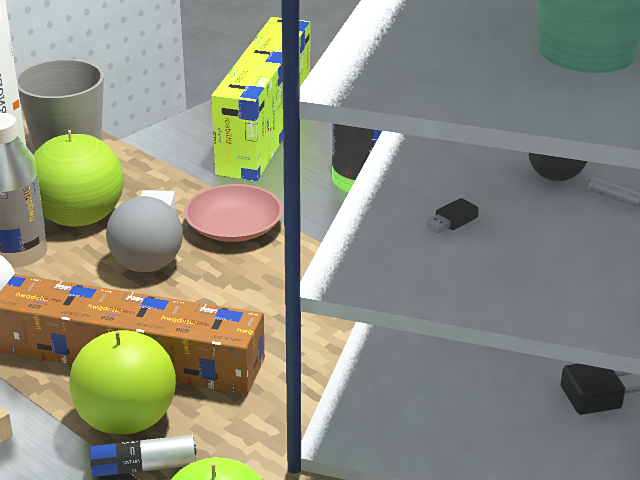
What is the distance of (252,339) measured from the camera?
2.973ft

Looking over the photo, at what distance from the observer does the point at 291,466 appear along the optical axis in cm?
84.6

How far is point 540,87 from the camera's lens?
71.1 centimetres

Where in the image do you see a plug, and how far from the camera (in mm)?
(594, 388), 876 mm

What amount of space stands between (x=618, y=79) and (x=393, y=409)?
11.72 inches

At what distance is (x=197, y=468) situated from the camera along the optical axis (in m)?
0.762

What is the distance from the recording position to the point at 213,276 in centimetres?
104.2

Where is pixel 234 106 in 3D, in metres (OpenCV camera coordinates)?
(-0.078, -0.122, 1.136)

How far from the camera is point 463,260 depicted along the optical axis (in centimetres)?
80.5

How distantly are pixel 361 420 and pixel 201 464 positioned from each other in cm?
15.2

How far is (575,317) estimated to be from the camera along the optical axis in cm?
75.4

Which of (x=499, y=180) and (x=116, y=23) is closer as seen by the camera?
(x=499, y=180)

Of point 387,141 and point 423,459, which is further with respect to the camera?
point 387,141

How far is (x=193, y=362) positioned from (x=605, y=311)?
0.311 m

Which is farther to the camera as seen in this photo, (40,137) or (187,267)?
(40,137)

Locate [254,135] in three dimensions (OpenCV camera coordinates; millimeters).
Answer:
(-61, -97, 1147)

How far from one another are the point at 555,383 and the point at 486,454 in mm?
96

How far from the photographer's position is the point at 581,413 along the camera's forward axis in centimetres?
88.0

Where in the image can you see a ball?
(144, 234)
